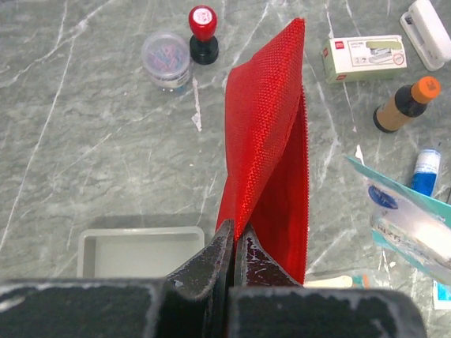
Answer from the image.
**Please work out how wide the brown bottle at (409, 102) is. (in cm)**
It's about 4.1 cm across.

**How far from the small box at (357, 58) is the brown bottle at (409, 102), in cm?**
Straight line: 10.3 cm.

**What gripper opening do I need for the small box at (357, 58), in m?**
I'd say 0.060 m.

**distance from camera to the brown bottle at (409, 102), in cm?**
It's about 39.1 cm away.

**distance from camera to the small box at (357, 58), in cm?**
It's 43.9 cm away.

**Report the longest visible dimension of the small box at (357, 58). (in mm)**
About 118 mm, I think.

